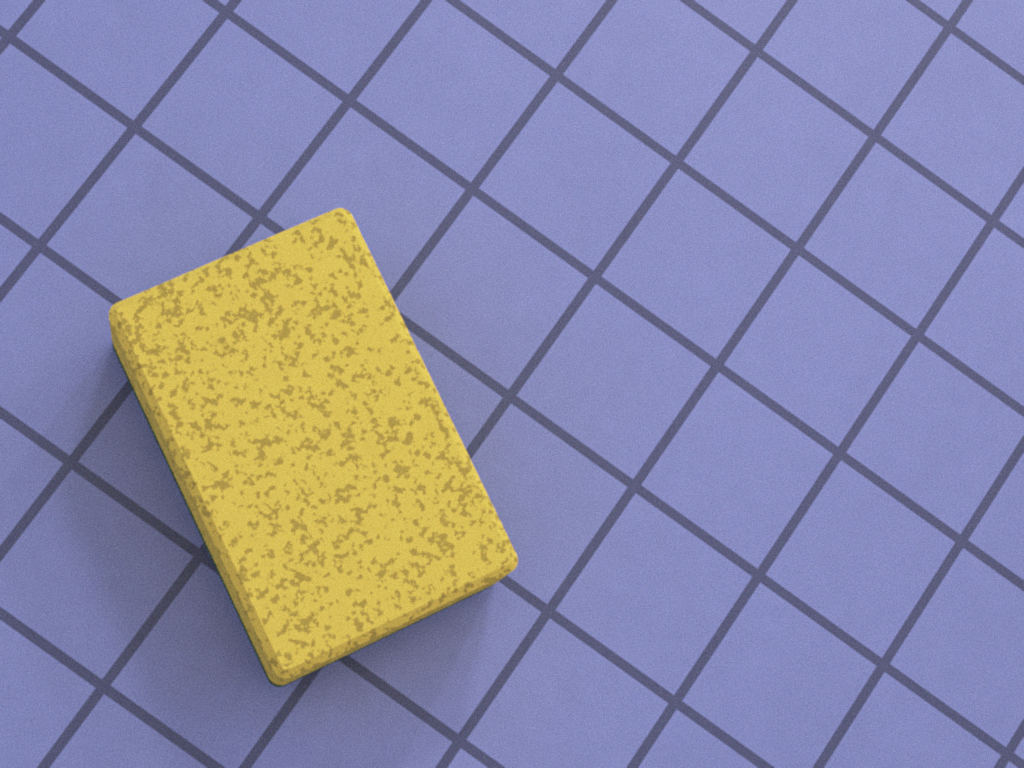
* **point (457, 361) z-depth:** 57 cm.
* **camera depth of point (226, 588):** 55 cm.
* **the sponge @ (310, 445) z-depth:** 53 cm.
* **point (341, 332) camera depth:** 53 cm.
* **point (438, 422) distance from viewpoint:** 53 cm.
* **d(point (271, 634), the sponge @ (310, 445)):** 5 cm.
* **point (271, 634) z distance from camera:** 52 cm.
